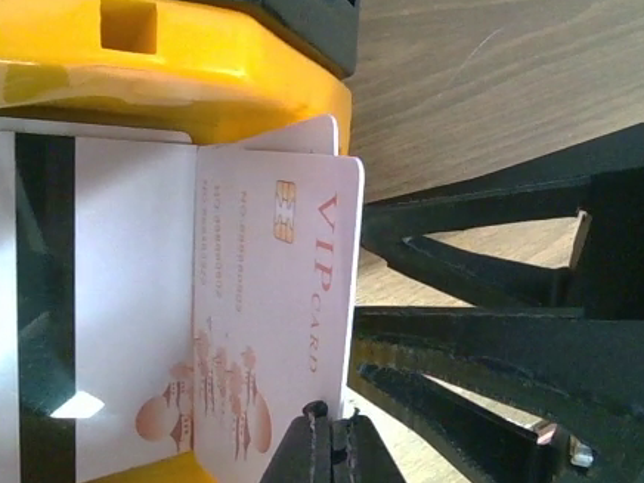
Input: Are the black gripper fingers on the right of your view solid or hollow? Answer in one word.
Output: Hollow
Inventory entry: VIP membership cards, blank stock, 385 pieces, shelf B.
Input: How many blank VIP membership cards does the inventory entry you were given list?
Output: The inventory entry lists 385 pieces.
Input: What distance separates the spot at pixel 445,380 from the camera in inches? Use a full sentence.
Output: The camera's distance to the spot at pixel 445,380 comes out to 4.4 in.
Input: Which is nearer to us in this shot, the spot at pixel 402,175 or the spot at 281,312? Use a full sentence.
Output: Looking at the spot at pixel 402,175 and the spot at 281,312, what sits nearer the lens is the spot at 281,312.
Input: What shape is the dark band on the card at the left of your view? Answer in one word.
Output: Rectangular
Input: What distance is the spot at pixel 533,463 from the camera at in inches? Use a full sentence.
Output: The distance from the camera to the spot at pixel 533,463 is 5.1 in.
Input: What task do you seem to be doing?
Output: I seem to be picking up or placing a card at a yellow holder.
